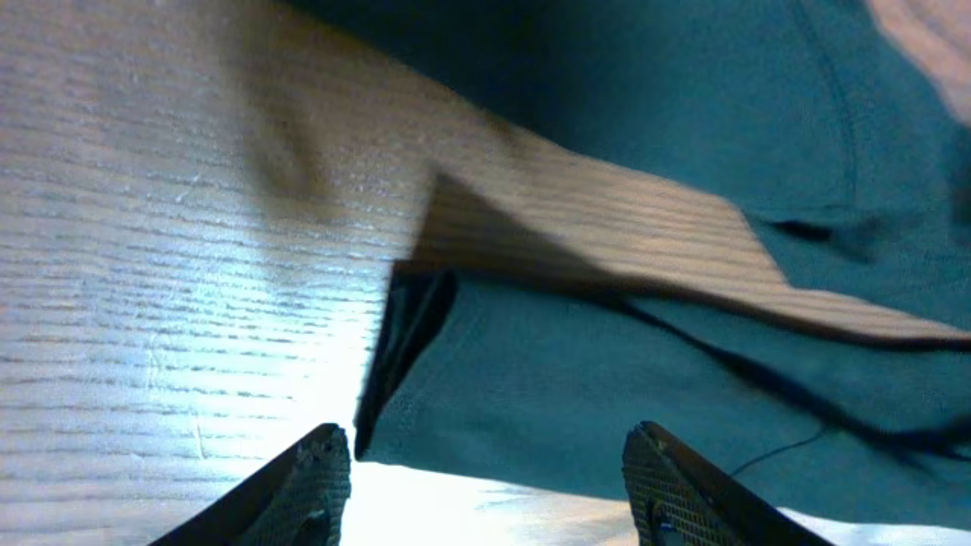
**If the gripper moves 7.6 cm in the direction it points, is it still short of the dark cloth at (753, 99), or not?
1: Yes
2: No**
1

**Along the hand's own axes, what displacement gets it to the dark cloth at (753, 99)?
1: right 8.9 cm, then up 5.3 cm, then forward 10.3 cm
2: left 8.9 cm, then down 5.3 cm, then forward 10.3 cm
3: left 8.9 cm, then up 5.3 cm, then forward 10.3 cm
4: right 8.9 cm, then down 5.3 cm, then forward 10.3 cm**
1

